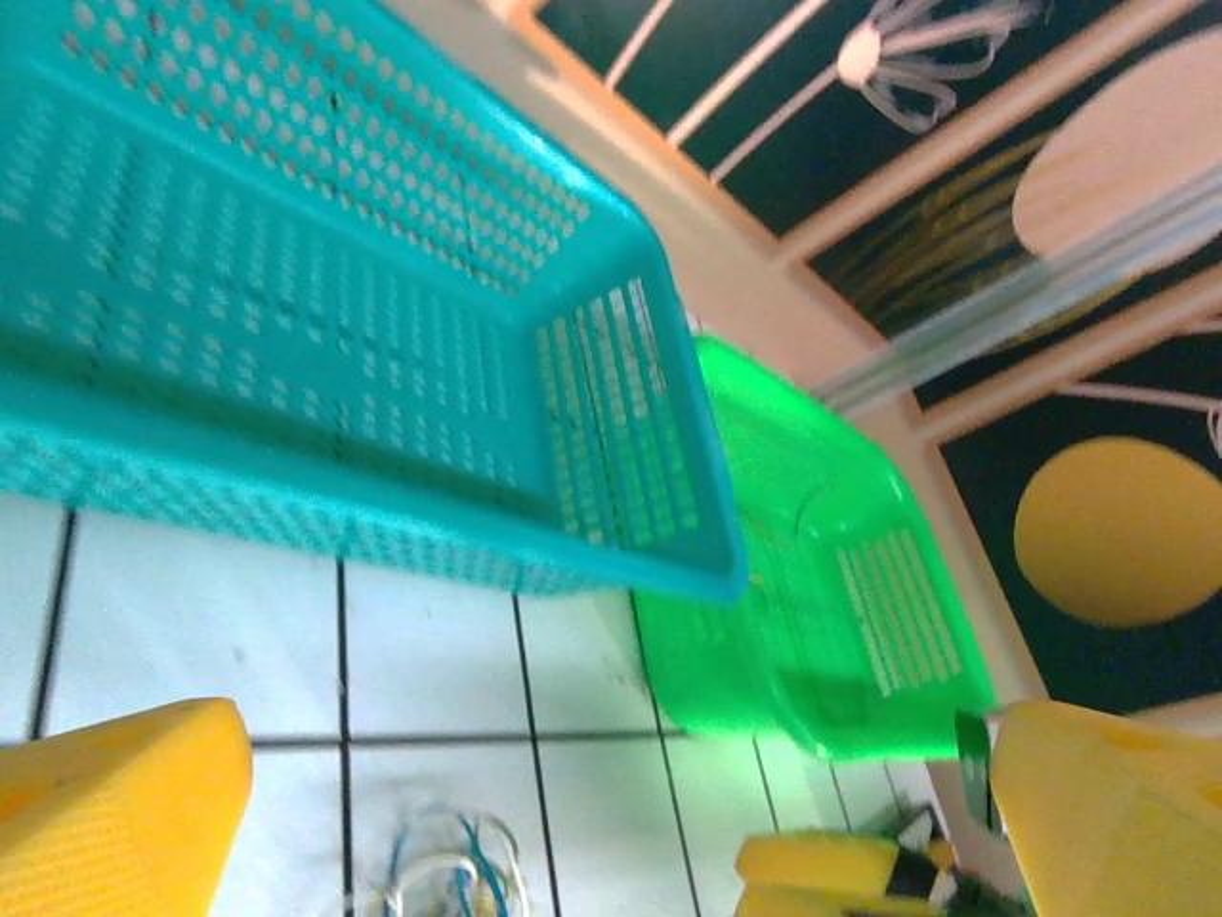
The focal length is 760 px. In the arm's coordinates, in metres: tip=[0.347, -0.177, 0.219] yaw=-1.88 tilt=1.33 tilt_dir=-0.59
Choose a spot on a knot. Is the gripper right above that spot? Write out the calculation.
Knot: at (451, 868)
Going straight down, the gripper lands: below the picture
Error right in the picture ≈ 0.132 m
Error up in the picture ≈ 0.044 m
Picture right, in the arm's axes = (cos(yaw), sin(yaw)) = (cos(-1.88), sin(-1.88)) = (-0.304, -0.953)
Picture up, in the arm's axes = (-sin(yaw), cos(yaw)) = (0.953, -0.304)
Move = error right × picture right + error up × picture up = 0.132 × (-0.304, -0.953) + 0.044 × (0.953, -0.304) = (0.002, -0.139) m
Goal = tip + move = (0.347, -0.177) + (0.002, -0.139) = (0.349, -0.316) m
Distance to move = √(0.002² + (-0.139)²) = 0.139 m
Lined up (within 0.02 m)? 0.139 ≥ 0.02, so no
